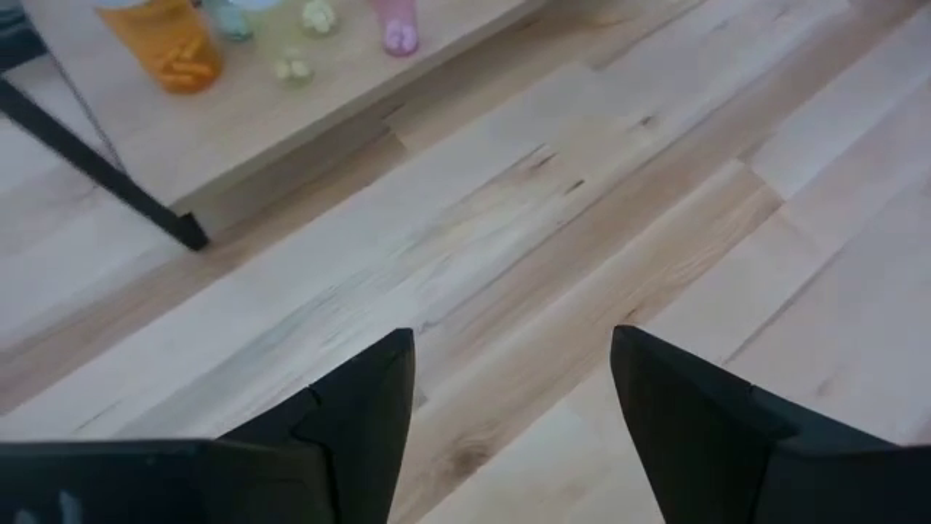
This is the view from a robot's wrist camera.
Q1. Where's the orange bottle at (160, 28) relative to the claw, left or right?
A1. From what I can see, left.

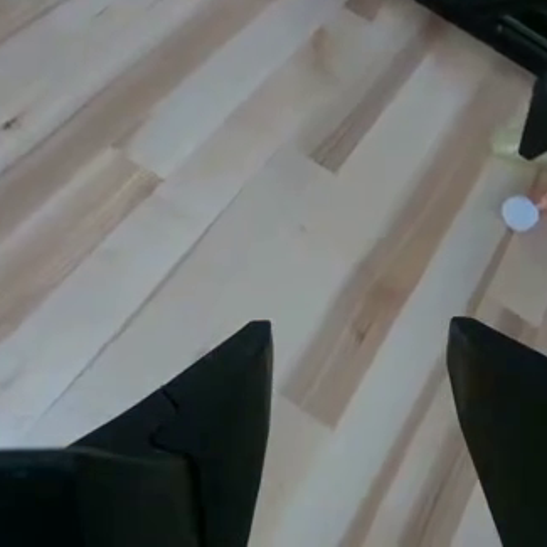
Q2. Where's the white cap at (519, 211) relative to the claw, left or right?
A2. From what I can see, right.

